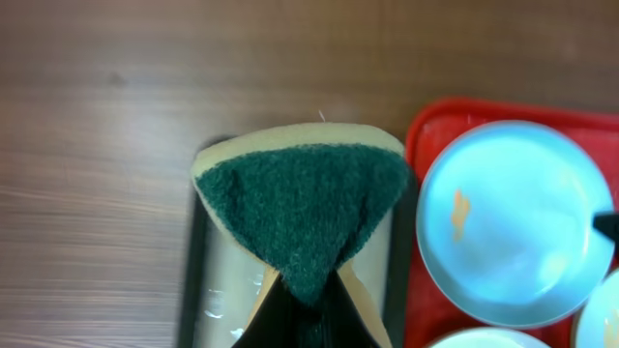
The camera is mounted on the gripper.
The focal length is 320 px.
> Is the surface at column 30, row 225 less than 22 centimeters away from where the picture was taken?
no
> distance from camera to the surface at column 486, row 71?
31.3 centimeters
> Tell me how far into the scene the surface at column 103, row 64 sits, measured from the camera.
30.6 centimeters
